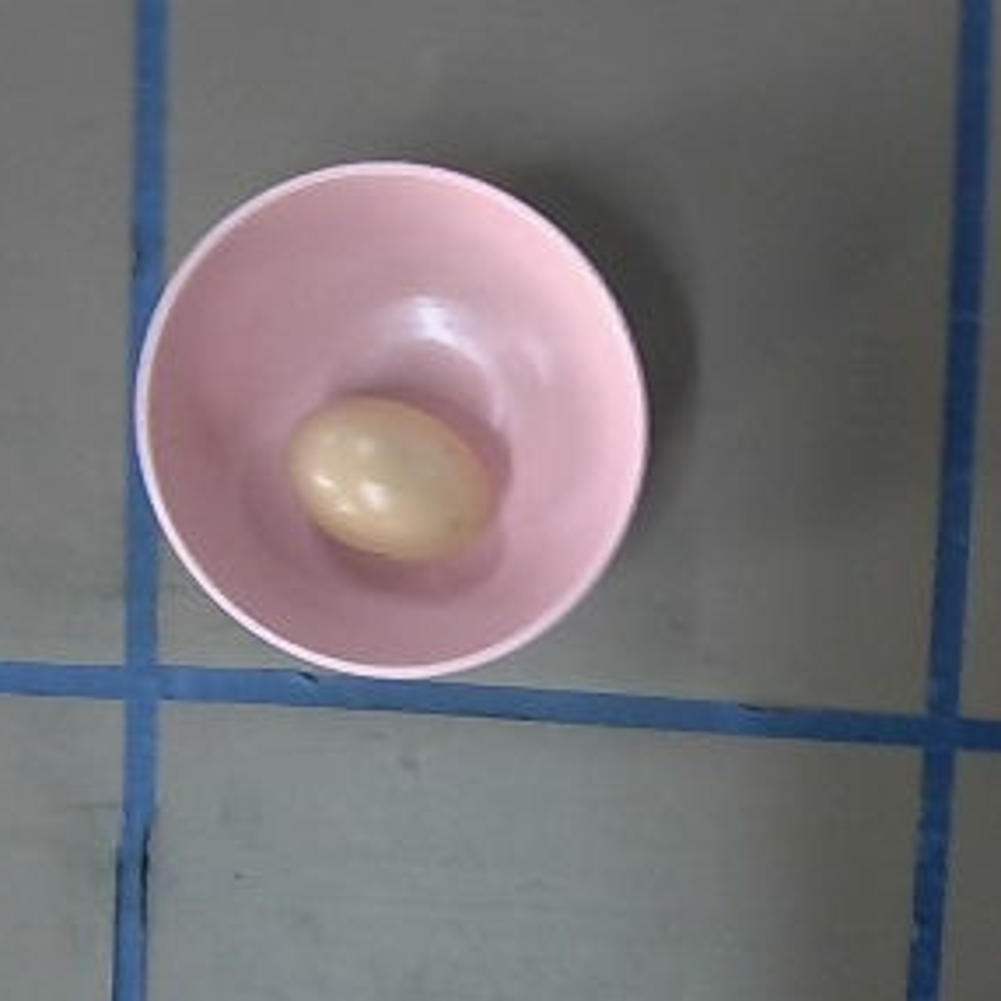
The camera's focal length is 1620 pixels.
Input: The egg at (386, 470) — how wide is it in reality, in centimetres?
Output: Roughly 4.3 centimetres.
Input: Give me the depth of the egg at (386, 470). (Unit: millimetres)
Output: Roughly 451 millimetres.
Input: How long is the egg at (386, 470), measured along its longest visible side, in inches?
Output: Roughly 2.5 inches.
